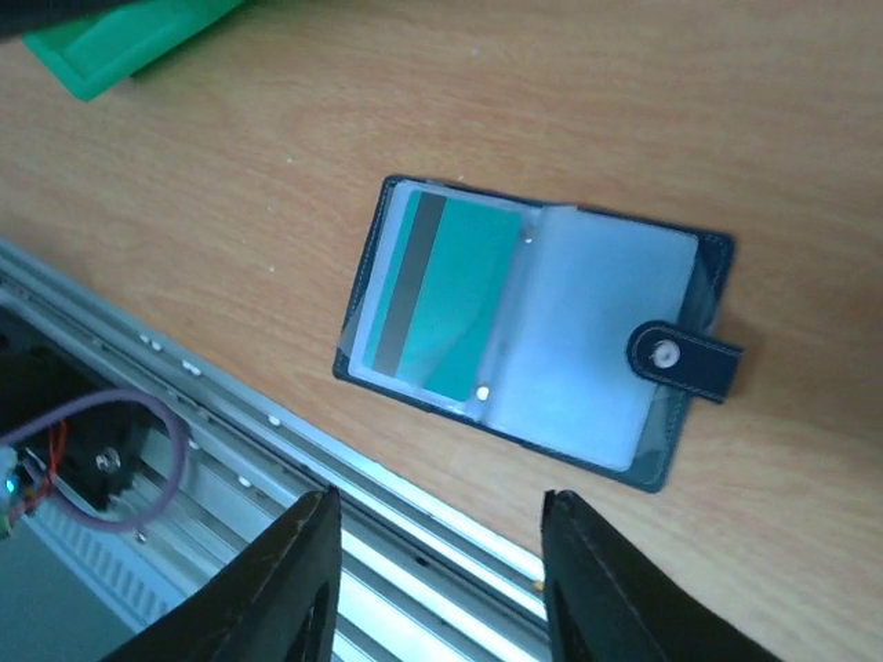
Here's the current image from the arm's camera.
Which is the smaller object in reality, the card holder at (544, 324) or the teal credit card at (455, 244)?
teal credit card
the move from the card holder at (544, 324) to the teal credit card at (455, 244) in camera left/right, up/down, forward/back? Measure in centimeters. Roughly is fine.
left: 4, up: 4, forward: 2
